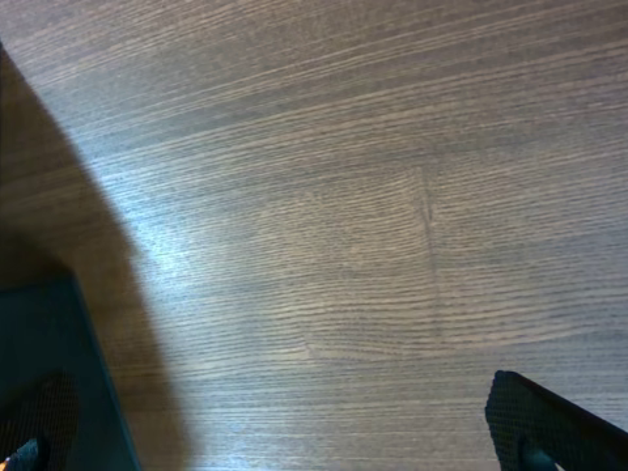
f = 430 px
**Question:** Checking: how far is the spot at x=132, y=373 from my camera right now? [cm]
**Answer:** 27 centimeters.

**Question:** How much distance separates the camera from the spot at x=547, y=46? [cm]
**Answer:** 22 centimeters.

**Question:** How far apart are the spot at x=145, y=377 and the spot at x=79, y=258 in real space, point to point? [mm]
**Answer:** 91 millimeters.

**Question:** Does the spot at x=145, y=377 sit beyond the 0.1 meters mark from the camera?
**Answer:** Yes.

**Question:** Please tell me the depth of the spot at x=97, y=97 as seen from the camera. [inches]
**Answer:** 10 inches.

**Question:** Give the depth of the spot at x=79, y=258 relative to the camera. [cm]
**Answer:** 27 centimeters.

